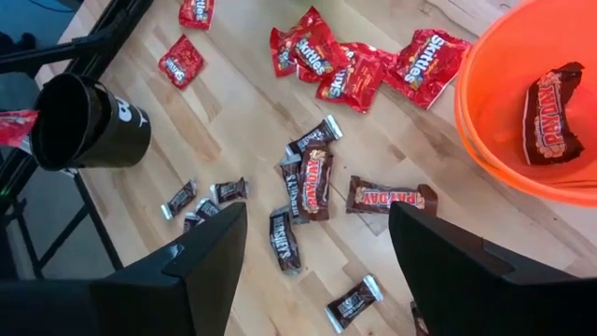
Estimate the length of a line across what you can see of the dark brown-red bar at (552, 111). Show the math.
True span ≈ 8.7 cm
Edge pixels: (552, 164), (553, 69)
Span in pixels = √((553 − 552)² + (164 − 69)²) = 95 px
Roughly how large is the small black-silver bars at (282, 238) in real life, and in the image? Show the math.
True span ≈ 8.1 cm
Edge pixels: (276, 210), (290, 273)
Span in pixels = √((290 − 276)² + (273 − 210)²) = 65 px
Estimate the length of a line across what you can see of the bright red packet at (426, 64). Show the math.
True span ≈ 7.7 cm
Edge pixels: (405, 94), (449, 34)
Span in pixels = √((449 − 405)² + (94 − 34)²) = 74 px
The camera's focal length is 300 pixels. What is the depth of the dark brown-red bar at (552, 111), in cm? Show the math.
Depth = focal length × true span / span in pixels = 300 × 8.7 / 95 = 27.5 cm
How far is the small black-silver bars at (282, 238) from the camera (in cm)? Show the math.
Depth = focal length × true span / span in pixels = 300 × 8.1 / 65 = 37.4 cm
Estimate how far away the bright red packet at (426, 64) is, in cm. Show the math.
Depth = focal length × true span / span in pixels = 300 × 7.7 / 74 = 31.2 cm
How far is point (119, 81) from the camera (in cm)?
56.9
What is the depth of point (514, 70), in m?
0.276
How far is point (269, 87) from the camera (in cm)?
42.8
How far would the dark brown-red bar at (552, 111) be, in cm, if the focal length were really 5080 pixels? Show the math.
Depth = focal length × true span / span in pixels = 5080 × 8.7 / 95 = 465.2 cm
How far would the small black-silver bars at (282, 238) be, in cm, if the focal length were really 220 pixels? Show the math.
Depth = focal length × true span / span in pixels = 220 × 8.1 / 65 = 27.4 cm
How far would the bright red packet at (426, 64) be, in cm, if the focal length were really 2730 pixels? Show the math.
Depth = focal length × true span / span in pixels = 2730 × 7.7 / 74 = 284.1 cm
